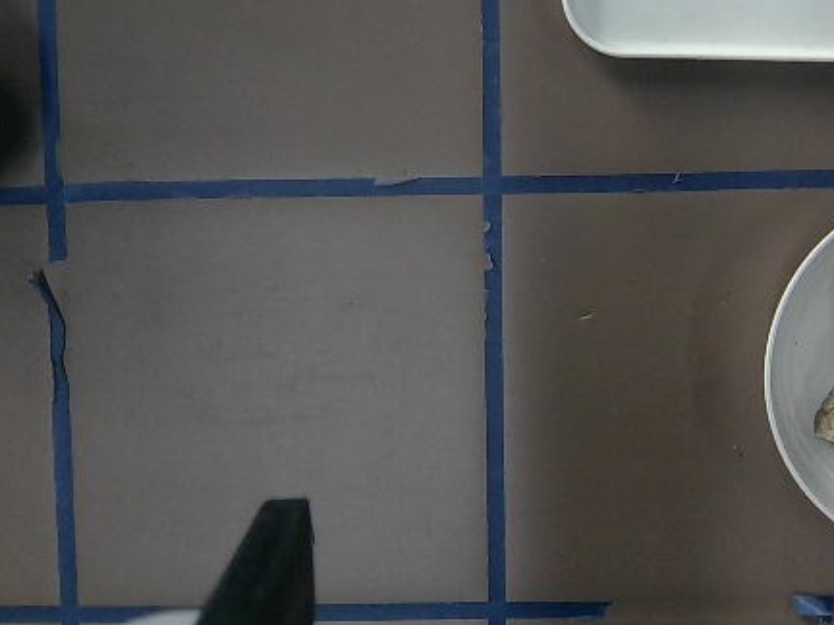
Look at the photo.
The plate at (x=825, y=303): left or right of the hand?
The plate at (x=825, y=303)? right.
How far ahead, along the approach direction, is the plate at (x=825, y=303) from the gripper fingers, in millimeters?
325 mm along the approach axis.
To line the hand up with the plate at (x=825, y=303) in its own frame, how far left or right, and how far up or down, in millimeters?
Move the gripper 161 mm to the right and 34 mm down.
